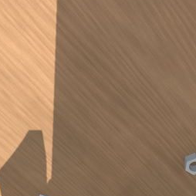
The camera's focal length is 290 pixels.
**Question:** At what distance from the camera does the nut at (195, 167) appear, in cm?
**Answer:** About 15.1 centimetres.

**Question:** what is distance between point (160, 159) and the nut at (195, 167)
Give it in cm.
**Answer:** About 2.0 centimetres.

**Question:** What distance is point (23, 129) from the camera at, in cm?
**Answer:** About 15.8 centimetres.

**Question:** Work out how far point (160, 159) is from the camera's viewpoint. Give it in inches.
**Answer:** About 6.1 inches.

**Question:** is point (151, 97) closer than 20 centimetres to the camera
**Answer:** Yes.

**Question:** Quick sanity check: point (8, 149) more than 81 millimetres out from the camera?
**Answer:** Yes.

